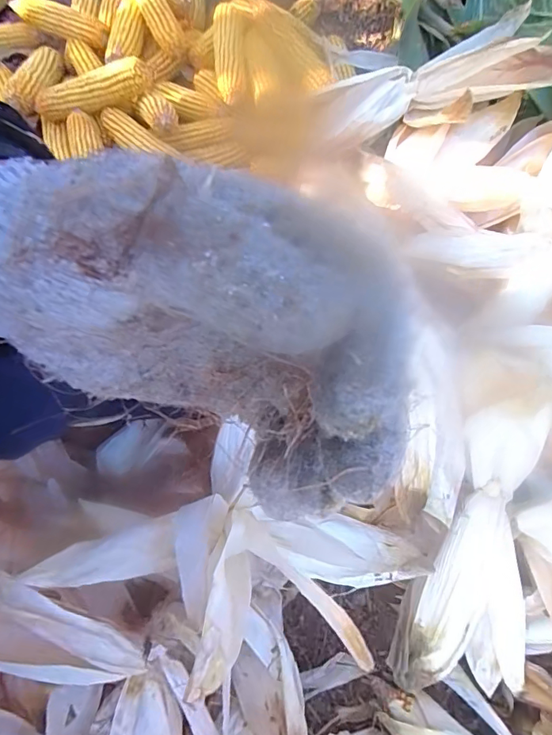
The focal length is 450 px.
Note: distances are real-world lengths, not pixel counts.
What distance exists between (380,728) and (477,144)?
0.76 meters

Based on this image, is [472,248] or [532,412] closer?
[532,412]

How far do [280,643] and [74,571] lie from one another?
0.848 ft

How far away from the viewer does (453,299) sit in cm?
48.2

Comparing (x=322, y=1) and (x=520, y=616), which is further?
(x=322, y=1)

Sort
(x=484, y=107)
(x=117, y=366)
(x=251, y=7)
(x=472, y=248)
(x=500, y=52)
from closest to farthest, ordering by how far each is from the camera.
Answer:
(x=117, y=366)
(x=472, y=248)
(x=500, y=52)
(x=484, y=107)
(x=251, y=7)

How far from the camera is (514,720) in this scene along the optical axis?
0.51 metres

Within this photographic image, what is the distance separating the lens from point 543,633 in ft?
1.65

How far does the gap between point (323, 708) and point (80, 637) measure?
0.35 m

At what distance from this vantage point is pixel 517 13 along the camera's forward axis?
644mm

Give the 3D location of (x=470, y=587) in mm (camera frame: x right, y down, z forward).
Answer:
(219, 246, 482)

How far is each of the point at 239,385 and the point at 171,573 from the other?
372 mm

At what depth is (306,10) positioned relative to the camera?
0.87 metres

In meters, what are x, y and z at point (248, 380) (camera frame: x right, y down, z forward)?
(-0.009, 0.005, 0.166)

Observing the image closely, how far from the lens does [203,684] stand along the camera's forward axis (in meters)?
0.32

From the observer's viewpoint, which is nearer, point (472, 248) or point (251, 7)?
point (472, 248)

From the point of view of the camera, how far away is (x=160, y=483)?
0.54m

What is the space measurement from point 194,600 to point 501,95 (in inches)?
28.13

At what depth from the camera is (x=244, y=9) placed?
84.7 cm

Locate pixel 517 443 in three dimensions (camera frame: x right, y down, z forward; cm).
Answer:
(25.2, 8.0, 44.4)

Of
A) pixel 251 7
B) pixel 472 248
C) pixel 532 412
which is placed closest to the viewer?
pixel 532 412

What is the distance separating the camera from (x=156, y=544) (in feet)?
1.51

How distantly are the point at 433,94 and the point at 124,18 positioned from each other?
66.9cm
